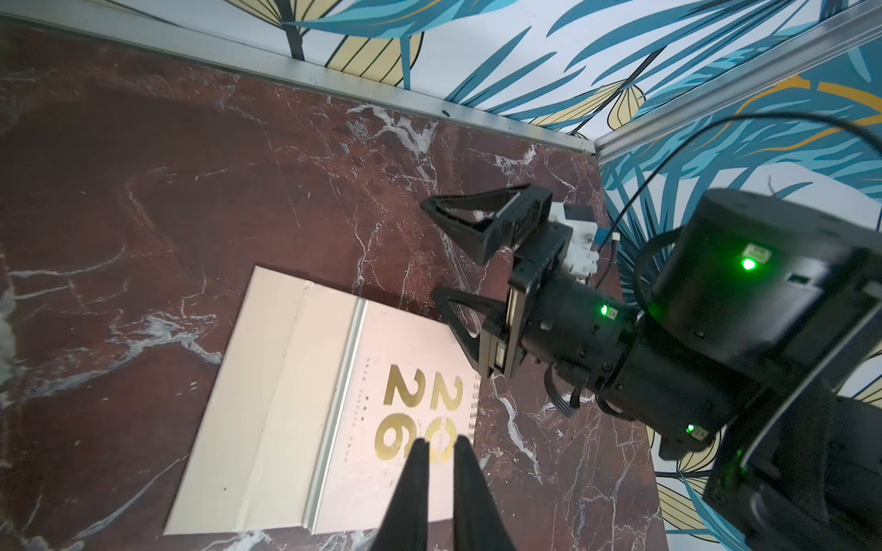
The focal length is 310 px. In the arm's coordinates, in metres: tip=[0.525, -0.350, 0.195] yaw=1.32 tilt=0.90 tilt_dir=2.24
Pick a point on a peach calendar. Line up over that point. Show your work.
Peach calendar: at (286, 405)
Where the gripper would land: (303, 388)
Gap right in the image ~ -0.011 m
Gap up in the image ~ -0.010 m
Image right, in the arm's axes = (cos(yaw), sin(yaw)) = (cos(1.32), sin(1.32)) = (0.248, 0.969)
Image up, in the arm's axes = (-sin(yaw), cos(yaw)) = (-0.969, 0.248)
Move = gap right * image right + gap up * image up = -0.011 * (0.248, 0.969) + (-0.010) * (-0.969, 0.248) = (0.007, -0.013) m
Goal = tip + move = (0.525, -0.350) + (0.007, -0.013) = (0.532, -0.363) m
Distance to move = sqrt(0.007**2 + (-0.013)**2) = 0.015 m
Lined up before the move (within 0.02 m)? 0.015 < 0.02, so yes
